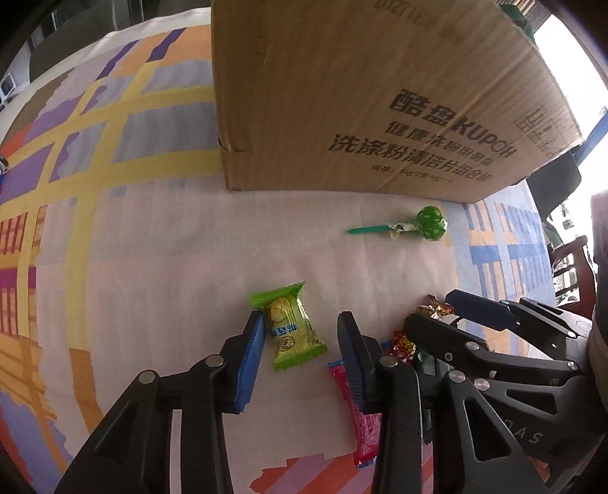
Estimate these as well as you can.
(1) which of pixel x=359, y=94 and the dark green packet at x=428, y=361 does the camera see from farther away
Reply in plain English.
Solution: It's the dark green packet at x=428, y=361.
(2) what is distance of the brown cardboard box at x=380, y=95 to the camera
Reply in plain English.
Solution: It's about 0.070 metres away.
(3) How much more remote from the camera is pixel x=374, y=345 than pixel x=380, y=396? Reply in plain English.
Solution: Pixel x=374, y=345 is 0.025 metres farther back.
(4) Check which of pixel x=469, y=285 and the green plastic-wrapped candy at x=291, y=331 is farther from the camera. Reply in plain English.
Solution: That's pixel x=469, y=285.
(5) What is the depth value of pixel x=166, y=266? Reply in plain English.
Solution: Its depth is about 0.122 metres.
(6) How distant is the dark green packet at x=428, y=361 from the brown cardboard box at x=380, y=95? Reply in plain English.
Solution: That's roughly 0.146 metres.
